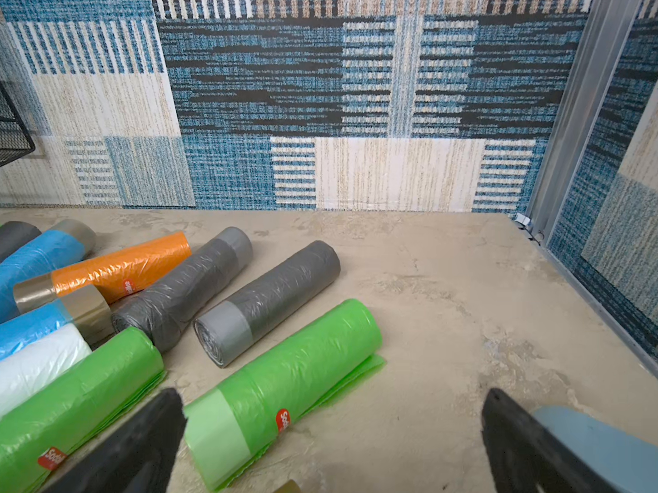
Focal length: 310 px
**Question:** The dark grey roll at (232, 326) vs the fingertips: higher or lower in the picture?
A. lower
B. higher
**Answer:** B. higher

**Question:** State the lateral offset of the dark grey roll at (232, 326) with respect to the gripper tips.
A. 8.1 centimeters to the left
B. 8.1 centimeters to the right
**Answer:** A. 8.1 centimeters to the left

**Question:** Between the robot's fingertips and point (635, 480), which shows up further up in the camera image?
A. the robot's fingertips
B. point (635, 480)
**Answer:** A. the robot's fingertips

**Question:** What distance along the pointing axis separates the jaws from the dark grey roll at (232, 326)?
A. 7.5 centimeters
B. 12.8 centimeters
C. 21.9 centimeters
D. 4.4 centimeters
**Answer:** B. 12.8 centimeters

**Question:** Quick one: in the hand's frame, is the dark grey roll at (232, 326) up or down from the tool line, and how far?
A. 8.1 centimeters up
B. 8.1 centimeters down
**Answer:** B. 8.1 centimeters down

